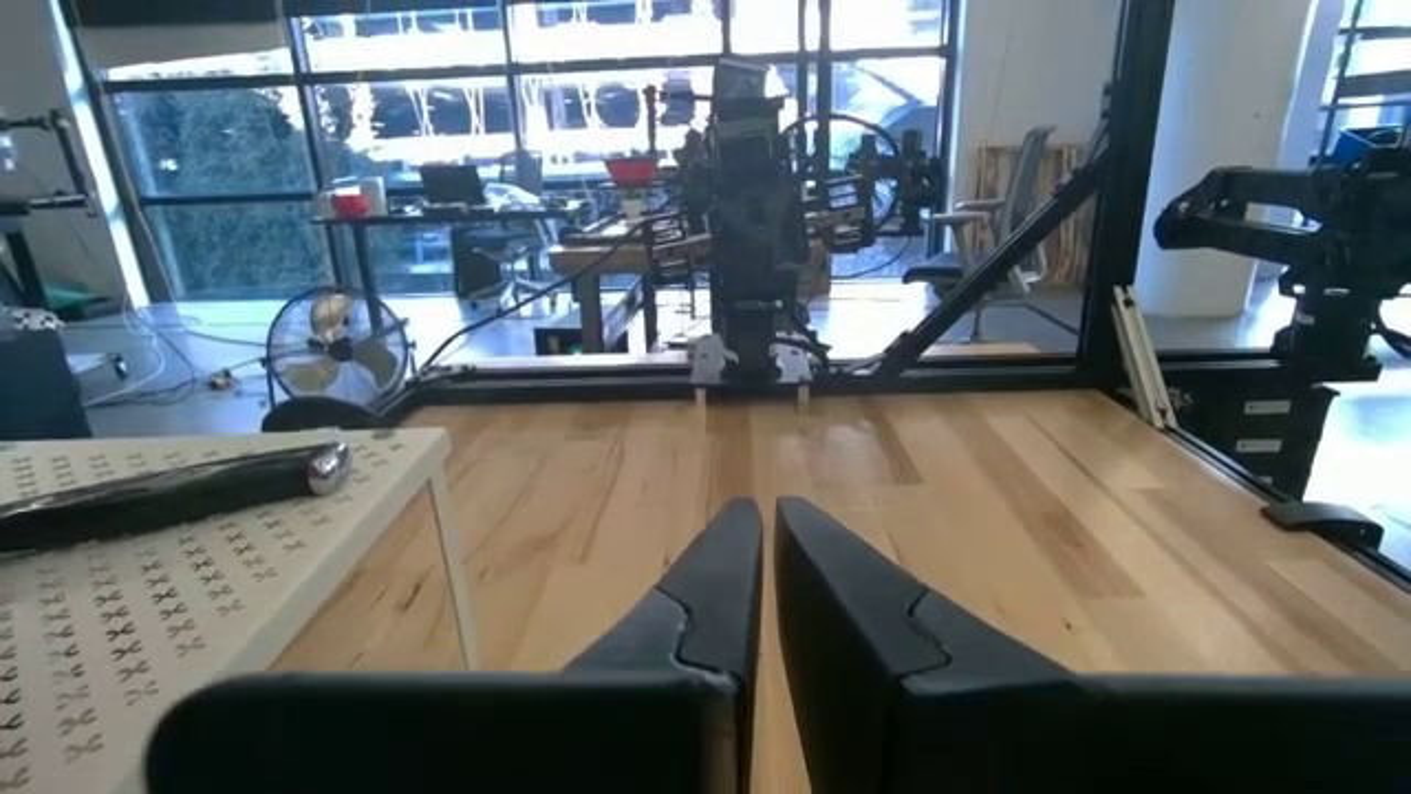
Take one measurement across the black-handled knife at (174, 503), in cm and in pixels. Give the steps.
Actual span ≈ 2.0 cm
Edge pixels: (168, 469), (179, 524)
Span in the image = √((179 − 168)² + (524 − 469)²) = 56 px
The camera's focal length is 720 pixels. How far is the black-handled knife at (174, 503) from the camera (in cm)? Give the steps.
Depth = focal length × actual span ÷ span in the image = 720 × 2.0 ÷ 56 = 25.7 cm
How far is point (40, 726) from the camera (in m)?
0.161
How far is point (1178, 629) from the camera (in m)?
0.383
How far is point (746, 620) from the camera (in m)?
0.067
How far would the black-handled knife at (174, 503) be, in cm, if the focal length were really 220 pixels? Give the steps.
Depth = focal length × actual span ÷ span in the image = 220 × 2.0 ÷ 56 = 7.9 cm
